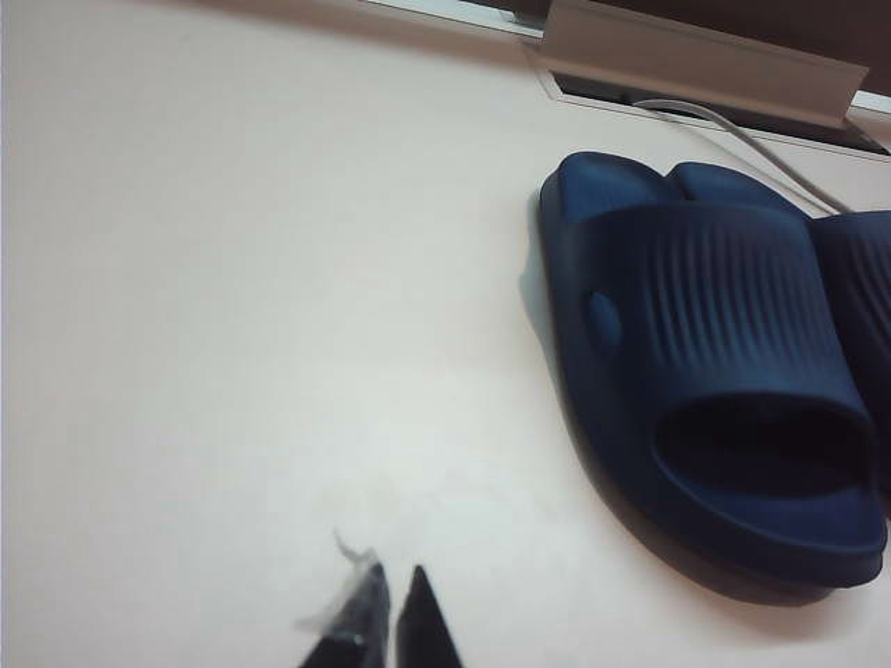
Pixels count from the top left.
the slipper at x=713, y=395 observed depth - 9.2 in
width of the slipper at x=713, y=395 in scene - 4.3 in
